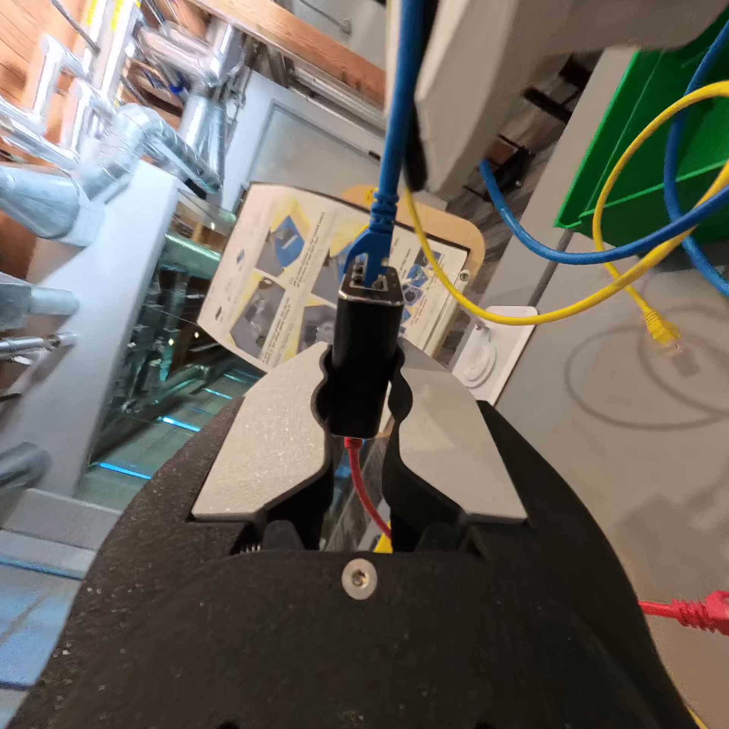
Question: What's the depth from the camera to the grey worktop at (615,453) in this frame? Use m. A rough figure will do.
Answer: 0.29 meters

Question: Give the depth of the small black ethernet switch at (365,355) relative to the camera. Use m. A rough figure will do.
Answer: 0.10 meters

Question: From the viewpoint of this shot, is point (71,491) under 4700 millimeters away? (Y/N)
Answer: Y

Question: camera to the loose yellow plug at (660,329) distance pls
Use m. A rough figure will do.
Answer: 0.28 meters

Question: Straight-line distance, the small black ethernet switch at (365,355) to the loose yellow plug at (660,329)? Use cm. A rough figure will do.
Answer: 32 centimeters

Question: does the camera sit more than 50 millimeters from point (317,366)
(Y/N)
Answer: Y

